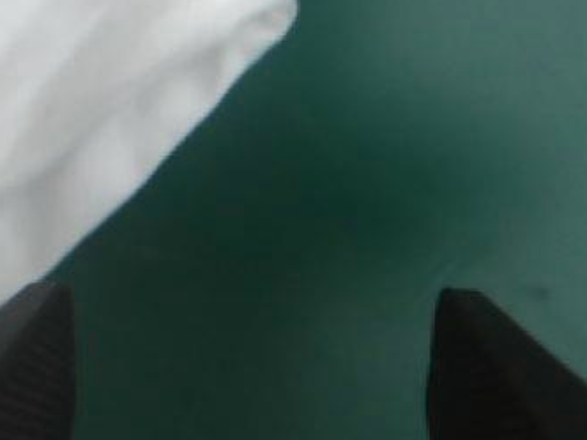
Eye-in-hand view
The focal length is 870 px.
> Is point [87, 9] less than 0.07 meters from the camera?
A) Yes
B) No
B
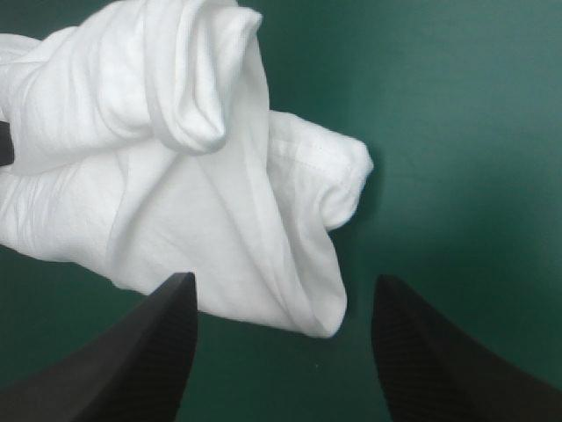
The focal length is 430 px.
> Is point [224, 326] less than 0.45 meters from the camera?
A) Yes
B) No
A
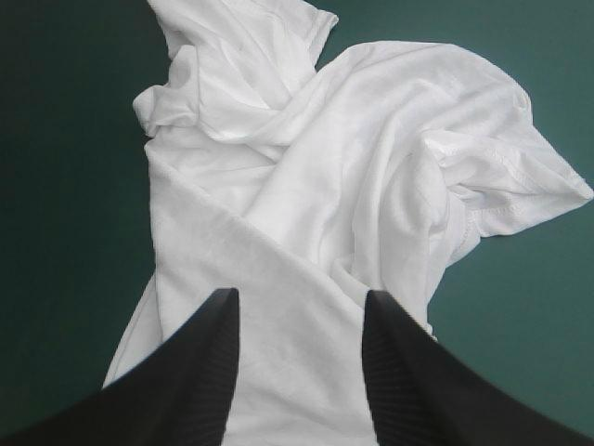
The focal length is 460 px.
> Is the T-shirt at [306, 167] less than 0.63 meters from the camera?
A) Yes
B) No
A
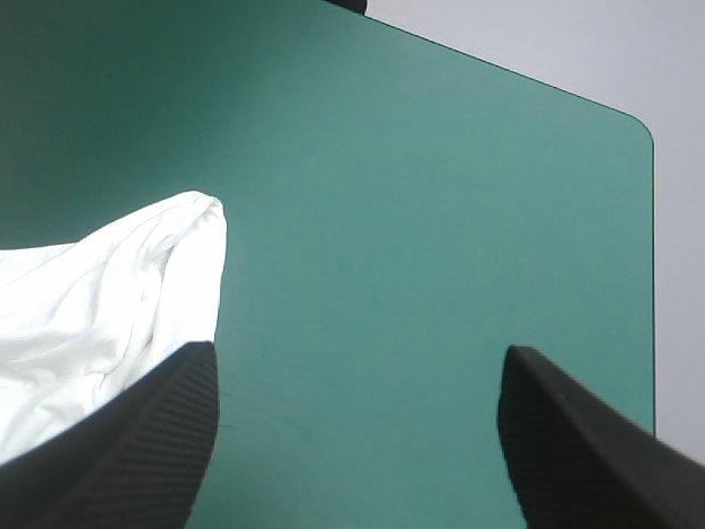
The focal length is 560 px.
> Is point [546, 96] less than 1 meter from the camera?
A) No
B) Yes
B
